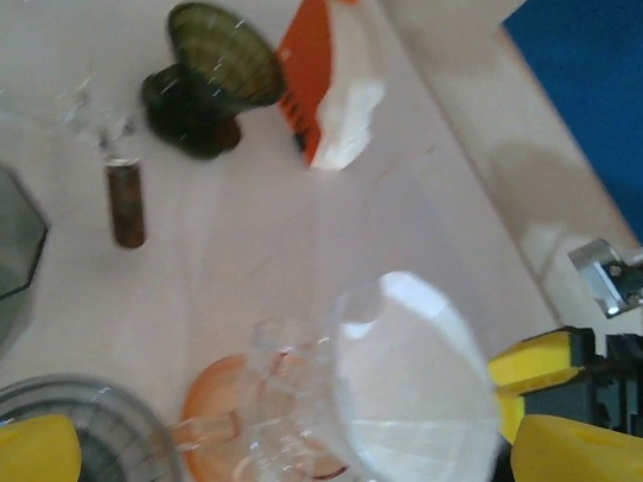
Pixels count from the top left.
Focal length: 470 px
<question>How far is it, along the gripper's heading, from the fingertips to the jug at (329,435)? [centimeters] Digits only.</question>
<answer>7.8</answer>
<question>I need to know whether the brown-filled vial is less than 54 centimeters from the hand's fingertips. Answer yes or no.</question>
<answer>yes</answer>
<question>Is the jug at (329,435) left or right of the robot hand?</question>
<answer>right</answer>
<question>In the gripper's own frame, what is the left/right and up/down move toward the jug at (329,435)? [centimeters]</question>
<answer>right by 1.5 / down by 7.8</answer>
